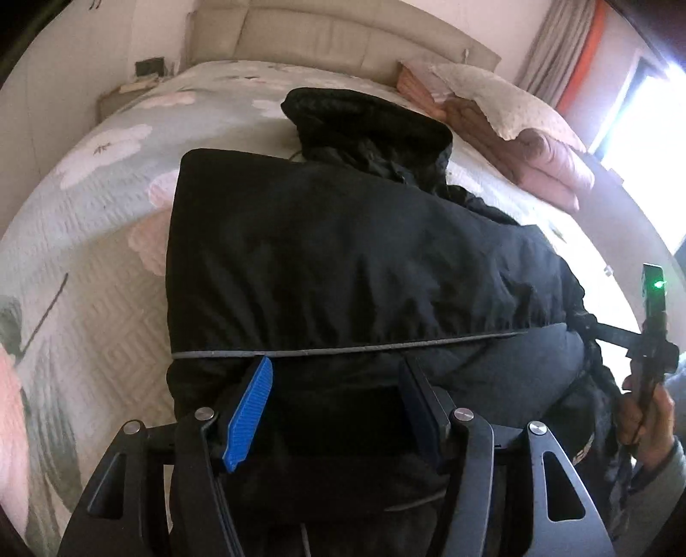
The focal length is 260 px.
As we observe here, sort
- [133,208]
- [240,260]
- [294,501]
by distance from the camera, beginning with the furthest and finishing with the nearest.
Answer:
[133,208] → [240,260] → [294,501]

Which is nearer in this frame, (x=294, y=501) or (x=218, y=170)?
(x=294, y=501)

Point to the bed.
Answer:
(107, 266)

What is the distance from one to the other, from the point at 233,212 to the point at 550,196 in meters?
1.020

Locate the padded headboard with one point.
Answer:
(335,47)

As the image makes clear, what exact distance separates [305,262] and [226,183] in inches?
2.80

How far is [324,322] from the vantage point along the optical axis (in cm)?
12.2

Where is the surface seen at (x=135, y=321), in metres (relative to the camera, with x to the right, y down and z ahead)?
(-0.132, 0.021, 0.135)

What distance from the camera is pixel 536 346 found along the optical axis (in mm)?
163

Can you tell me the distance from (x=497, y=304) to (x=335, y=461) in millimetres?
147

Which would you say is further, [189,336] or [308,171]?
[308,171]

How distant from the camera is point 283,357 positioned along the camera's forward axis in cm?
11.3

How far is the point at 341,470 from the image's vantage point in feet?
0.311

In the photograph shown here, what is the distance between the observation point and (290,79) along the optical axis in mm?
662

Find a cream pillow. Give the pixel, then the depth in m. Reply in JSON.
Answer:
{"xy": [493, 99], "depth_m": 0.621}

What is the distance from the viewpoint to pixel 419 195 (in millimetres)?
182

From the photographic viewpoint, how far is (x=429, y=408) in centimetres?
7.6

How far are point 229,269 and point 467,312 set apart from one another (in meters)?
0.139

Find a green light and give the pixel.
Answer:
(658,284)

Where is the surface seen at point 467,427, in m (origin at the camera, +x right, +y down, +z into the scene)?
(0.038, 0.040, 0.063)

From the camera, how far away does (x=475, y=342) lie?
5.88 inches
